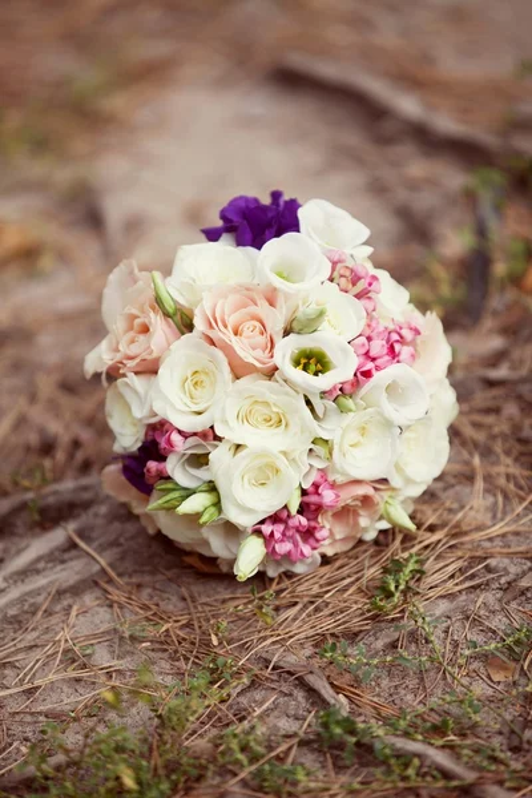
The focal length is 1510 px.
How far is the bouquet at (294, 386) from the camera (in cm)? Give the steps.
Edge pixels: (272, 190), (270, 574)
True size ≈ 23.2 cm
Apparent size = √((272 - 270)² + (574 - 190)²) = 384 px
Distance = focal length · true size / apparent size = 1510 · 23.2 / 384 = 91.2 cm
